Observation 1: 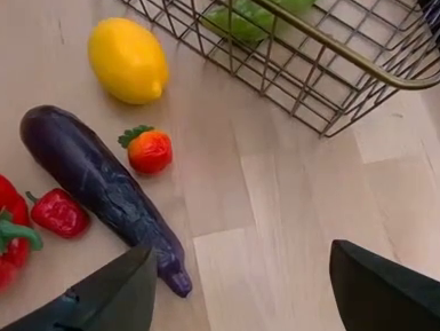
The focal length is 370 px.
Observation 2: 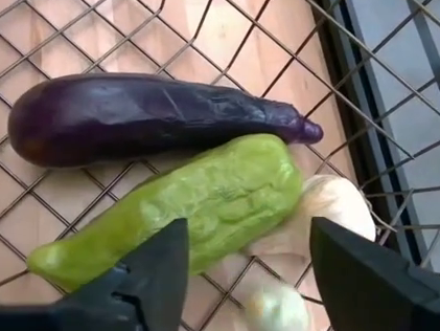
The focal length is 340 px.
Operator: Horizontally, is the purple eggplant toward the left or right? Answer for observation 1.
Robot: left
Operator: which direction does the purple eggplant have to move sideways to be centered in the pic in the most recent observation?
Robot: right
